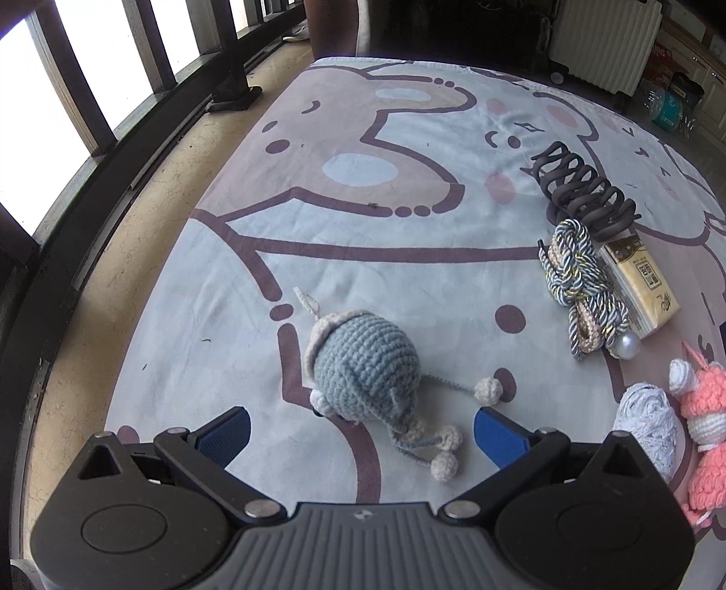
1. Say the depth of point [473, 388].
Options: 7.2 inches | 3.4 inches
7.2 inches
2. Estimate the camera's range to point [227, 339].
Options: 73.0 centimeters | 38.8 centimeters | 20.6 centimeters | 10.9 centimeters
20.6 centimeters
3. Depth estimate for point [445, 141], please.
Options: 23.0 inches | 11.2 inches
11.2 inches
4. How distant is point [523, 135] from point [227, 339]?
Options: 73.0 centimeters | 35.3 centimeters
35.3 centimeters
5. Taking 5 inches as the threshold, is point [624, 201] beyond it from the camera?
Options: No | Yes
Yes
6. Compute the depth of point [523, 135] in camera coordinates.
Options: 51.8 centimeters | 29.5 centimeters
29.5 centimeters
